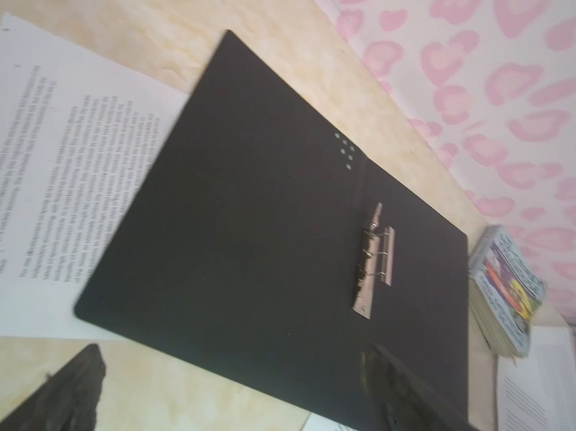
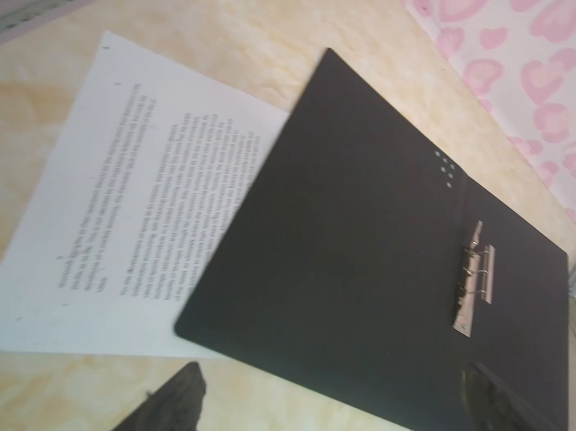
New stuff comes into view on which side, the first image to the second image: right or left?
left

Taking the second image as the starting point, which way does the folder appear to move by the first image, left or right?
left

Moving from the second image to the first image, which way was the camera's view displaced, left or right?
right

